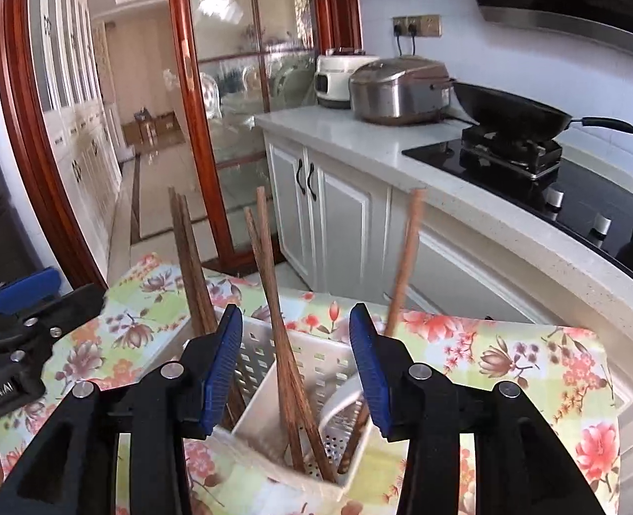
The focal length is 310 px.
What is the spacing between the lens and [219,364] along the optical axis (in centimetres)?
8.8

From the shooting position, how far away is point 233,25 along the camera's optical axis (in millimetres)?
1025

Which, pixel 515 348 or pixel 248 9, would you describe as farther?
pixel 248 9

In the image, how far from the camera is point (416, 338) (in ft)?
1.19

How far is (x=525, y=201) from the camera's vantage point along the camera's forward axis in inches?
17.19

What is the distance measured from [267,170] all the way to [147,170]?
2.66m

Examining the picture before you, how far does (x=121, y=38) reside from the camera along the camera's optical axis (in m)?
3.40

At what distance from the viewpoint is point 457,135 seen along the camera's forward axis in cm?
76.1

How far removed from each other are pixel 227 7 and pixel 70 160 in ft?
3.97

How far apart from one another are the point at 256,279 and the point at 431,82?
47.60 inches

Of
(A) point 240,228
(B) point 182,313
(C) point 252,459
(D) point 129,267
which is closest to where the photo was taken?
(C) point 252,459

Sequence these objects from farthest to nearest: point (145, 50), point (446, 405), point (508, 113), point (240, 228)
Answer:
point (145, 50) → point (240, 228) → point (508, 113) → point (446, 405)

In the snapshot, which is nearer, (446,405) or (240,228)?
(446,405)

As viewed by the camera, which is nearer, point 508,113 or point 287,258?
point 508,113

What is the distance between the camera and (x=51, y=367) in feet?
1.03

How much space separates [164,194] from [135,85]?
3.28m

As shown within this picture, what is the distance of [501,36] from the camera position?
0.66 metres

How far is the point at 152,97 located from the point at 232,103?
460.7 cm

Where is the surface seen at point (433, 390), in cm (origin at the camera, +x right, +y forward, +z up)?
(3.1, 7.2, -3.5)

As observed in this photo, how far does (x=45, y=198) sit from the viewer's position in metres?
0.89

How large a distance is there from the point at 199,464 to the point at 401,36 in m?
1.44

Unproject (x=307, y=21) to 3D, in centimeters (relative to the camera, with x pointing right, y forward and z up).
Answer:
(-2.5, 117.8, 115.1)

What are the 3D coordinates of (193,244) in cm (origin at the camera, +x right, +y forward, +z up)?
(-9.0, 21.3, 0.9)
